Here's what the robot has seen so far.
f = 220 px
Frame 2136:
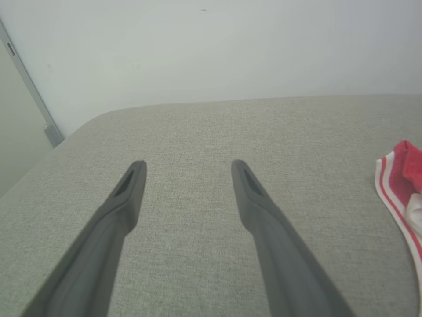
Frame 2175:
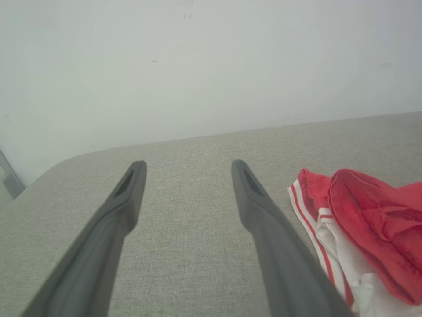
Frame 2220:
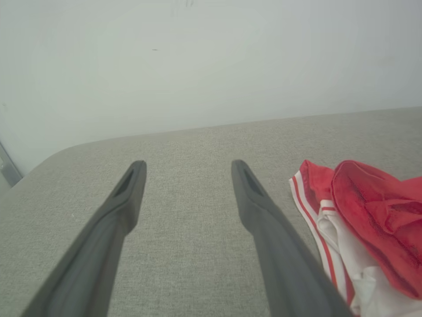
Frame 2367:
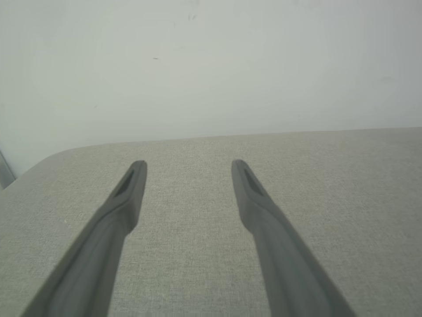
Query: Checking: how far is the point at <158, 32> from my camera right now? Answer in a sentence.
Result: From the look of it, the point at <158, 32> is 53.8 cm from the camera.
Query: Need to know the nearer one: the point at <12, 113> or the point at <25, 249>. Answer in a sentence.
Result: Of the point at <25, 249> and the point at <12, 113>, the one nearer the lens is the point at <25, 249>.
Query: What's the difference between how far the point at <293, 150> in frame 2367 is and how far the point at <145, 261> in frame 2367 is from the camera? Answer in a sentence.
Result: Relative to the point at <145, 261> in frame 2367, the point at <293, 150> in frame 2367 is further back by 18.1 cm.
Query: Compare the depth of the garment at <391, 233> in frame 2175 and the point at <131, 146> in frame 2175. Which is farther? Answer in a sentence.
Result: Depth comparison of the garment at <391, 233> in frame 2175 and the point at <131, 146> in frame 2175: the farther is the point at <131, 146> in frame 2175.
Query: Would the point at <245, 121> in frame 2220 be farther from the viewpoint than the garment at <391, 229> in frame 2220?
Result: yes
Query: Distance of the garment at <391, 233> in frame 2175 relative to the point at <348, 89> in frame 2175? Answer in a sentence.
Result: The segment joining the point at <348, 89> in frame 2175 and the garment at <391, 233> in frame 2175 has a length of 60.2 cm.
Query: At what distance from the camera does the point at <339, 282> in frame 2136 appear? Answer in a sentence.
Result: The depth of the point at <339, 282> in frame 2136 is 16.3 cm.
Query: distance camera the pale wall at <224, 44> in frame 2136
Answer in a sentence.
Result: From the lens, the pale wall at <224, 44> in frame 2136 is about 55.5 cm away.
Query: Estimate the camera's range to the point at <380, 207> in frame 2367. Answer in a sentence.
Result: Looking through the camera, the point at <380, 207> in frame 2367 is about 27.0 cm away.
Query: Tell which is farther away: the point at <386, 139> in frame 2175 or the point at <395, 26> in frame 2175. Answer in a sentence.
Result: Looking at the point at <386, 139> in frame 2175 and the point at <395, 26> in frame 2175, the one further back is the point at <395, 26> in frame 2175.
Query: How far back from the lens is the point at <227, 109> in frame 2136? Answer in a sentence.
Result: The point at <227, 109> in frame 2136 has a depth from the camera of 42.2 cm.
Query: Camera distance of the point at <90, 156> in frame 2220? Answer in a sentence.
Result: The depth at the point at <90, 156> in frame 2220 is 42.2 cm.
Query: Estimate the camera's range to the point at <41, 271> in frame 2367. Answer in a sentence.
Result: From where the picture was taken, the point at <41, 271> in frame 2367 is about 21.4 cm away.
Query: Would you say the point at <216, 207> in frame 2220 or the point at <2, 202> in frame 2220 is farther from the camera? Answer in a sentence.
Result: Of the point at <216, 207> in frame 2220 and the point at <2, 202> in frame 2220, the one farther from the camera is the point at <2, 202> in frame 2220.
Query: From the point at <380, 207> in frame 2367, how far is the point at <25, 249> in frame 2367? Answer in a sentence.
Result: The estimated distance from the point at <25, 249> in frame 2367 to the point at <380, 207> in frame 2367 is 43.7 cm.
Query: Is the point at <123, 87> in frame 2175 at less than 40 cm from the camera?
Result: no
